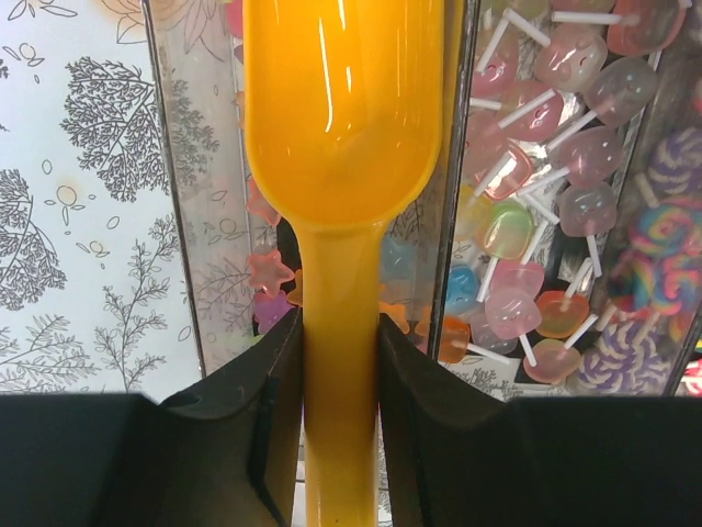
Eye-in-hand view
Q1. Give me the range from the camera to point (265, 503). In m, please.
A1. 0.07 m

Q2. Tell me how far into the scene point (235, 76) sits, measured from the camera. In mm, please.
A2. 164 mm

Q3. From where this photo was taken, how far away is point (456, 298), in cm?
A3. 19 cm

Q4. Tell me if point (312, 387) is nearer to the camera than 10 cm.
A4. no

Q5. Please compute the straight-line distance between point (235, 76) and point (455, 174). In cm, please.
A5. 9 cm

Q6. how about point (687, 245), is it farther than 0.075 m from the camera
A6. yes

